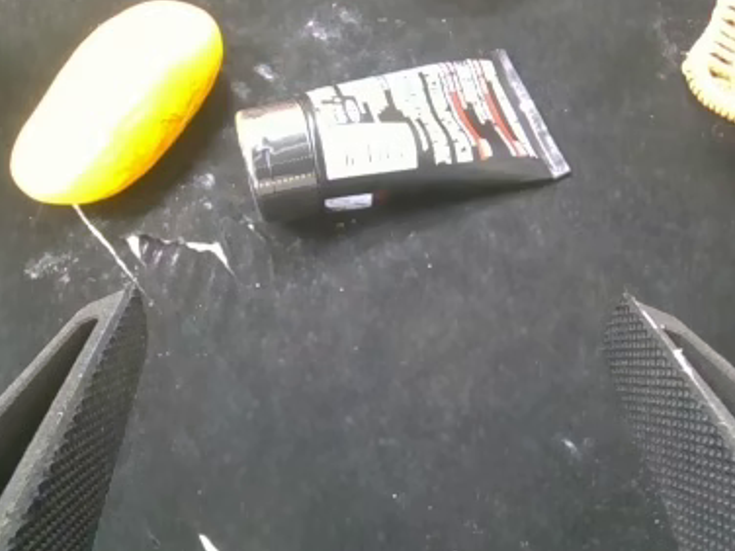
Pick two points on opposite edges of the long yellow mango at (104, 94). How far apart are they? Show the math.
True size ≈ 6.1 cm
Opposite edges: (65, 65), (171, 145)
Apparent size = √((171 − 65)² + (145 − 65)²) = 133 px
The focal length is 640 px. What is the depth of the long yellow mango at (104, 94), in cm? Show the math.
Distance from the camera = focal length × true size ÷ apparent size = 640 × 6.1 ÷ 133 = 29.4 cm
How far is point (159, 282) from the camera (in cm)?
29.4
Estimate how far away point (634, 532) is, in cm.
21.0
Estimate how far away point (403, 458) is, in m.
0.238
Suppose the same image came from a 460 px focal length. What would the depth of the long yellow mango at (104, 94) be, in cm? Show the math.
Distance from the camera = focal length × true size ÷ apparent size = 460 × 6.1 ÷ 133 = 21.1 cm
